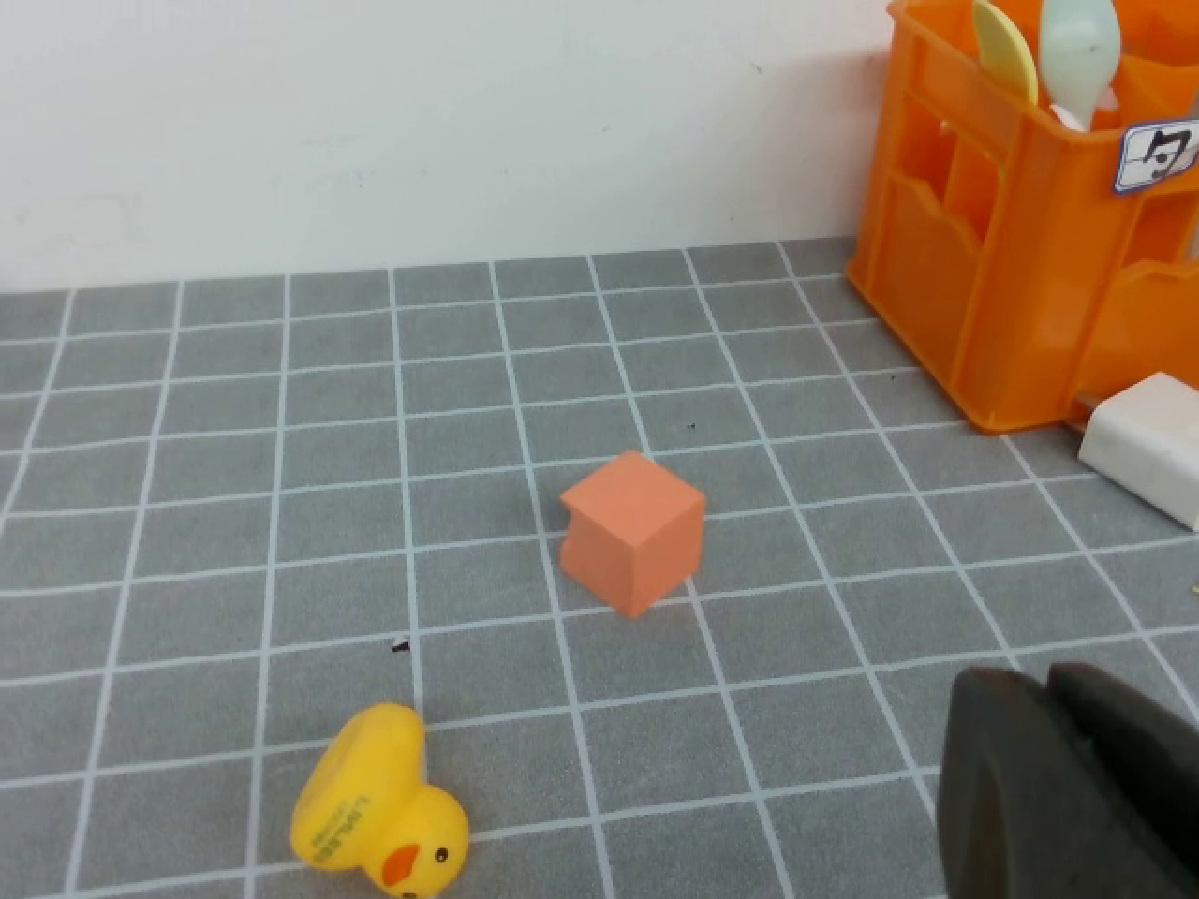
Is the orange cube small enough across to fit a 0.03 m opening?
No

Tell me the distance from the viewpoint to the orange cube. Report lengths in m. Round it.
0.38 m

